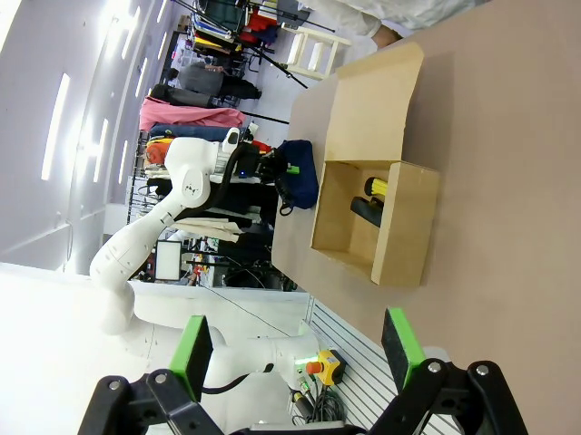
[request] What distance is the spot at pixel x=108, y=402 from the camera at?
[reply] 0.09 metres
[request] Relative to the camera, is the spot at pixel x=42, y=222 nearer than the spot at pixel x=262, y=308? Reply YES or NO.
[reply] NO
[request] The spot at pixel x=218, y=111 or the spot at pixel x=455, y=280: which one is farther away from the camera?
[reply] the spot at pixel x=218, y=111
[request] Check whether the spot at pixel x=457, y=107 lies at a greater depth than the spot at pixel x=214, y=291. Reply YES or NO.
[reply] NO
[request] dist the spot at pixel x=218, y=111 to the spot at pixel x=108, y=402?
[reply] 2.11 metres
